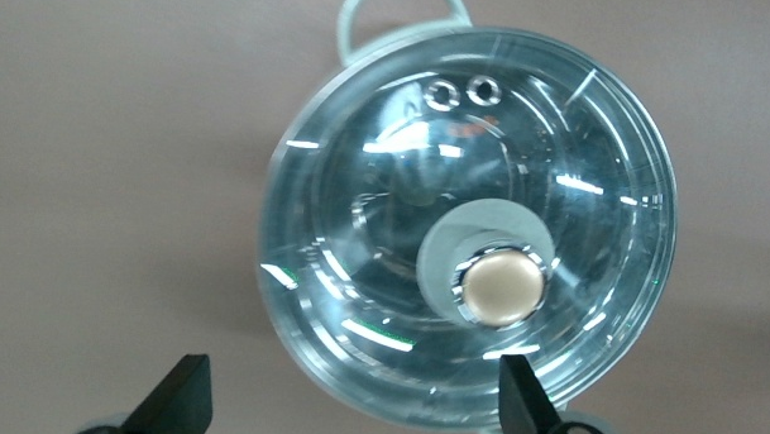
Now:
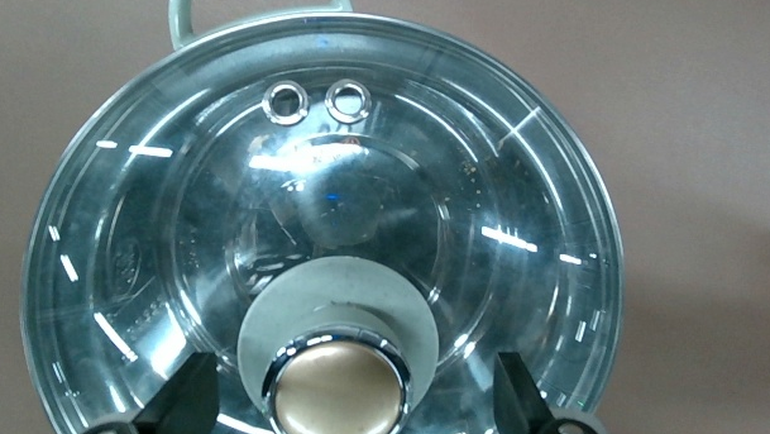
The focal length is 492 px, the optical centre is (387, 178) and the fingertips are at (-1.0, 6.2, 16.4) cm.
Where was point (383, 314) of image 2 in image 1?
[518, 235]
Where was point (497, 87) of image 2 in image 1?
[580, 68]
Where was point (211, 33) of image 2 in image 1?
[380, 49]
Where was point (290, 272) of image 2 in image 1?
[453, 211]
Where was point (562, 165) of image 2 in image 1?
[626, 123]
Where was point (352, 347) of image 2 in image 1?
[510, 253]
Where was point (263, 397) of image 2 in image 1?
[453, 292]
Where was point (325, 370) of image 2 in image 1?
[496, 268]
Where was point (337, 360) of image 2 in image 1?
[503, 262]
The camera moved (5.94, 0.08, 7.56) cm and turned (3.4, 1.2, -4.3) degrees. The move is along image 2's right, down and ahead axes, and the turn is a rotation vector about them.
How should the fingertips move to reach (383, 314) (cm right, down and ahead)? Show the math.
In image 1: (518, 235)
Lens distortion: small
With the camera's turn undone = (518, 235) rotated by (-3.4, -1.2, 4.3) degrees = (502, 274)
Shift in x = 502 - 383 = 119 px
Pixels from centre = 502 - 387 = 115 px
Depth = (focal length * move right - pixels from centre * move ahead) / shift = (492 * 5.94 - 115 * 7.56) / 119 = (2922.48 - 869.4) / 119 = 2053.08 / 119 = 17.3 cm
Right of the camera = (x - centre x) * depth / focal length = (383 - 387) * 17.3 / 492 = -0.1 cm
Down from the camera = (y - centre y) * depth / focal length = (314 - 178) * 17.3 / 492 = 4.8 cm
From the fingertips = (right, down, depth) - fingertips = (-0.1, 4.8, 17.3) - (-1.0, 6.2, 16.4) = (0.9, -1.4, 0.9) cm
Would closing now pinch that exact spot? maybe
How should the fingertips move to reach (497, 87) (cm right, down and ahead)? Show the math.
In image 1: (580, 68)
Lens distortion: small
With the camera's turn undone = (580, 68) rotated by (-3.4, -1.2, 4.3) degrees = (573, 113)
Shift in x = 573 - 497 = 76 px
Pixels from centre = 573 - 387 = 186 px
Depth = (focal length * move right - pixels from centre * move ahead) / shift = (492 * 5.94 - 186 * 7.56) / 76 = (2922.48 - 1406.16) / 76 = 1516.32 / 76 = 20.0 cm
Right of the camera = (x - centre x) * depth / focal length = (497 - 387) * 20.0 / 492 = 4.5 cm
Down from the camera = (y - centre y) * depth / focal length = (87 - 178) * 20.0 / 492 = -3.7 cm
From the fingertips = (right, down, depth) - fingertips = (4.5, -3.7, 20.0) - (-1.0, 6.2, 16.4) = (5.5, -9.9, 3.6) cm
Would closing now pinch that exact spot? no
